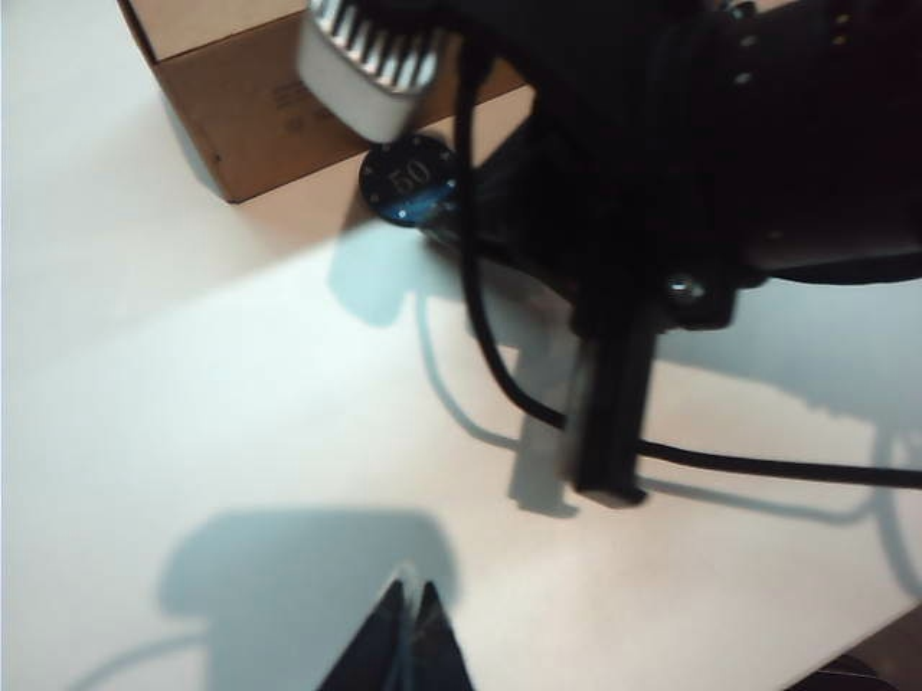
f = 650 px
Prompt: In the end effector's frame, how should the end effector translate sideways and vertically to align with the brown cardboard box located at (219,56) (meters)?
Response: The alignment correction needed for the brown cardboard box located at (219,56) in the gripper frame is 0.063 m to the left and 0.061 m up.

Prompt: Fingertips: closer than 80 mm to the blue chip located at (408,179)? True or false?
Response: False

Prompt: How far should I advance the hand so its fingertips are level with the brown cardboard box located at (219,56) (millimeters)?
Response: Counting only the direction the gripper points, the brown cardboard box located at (219,56) is ahead of the jaw tips by 135 mm.

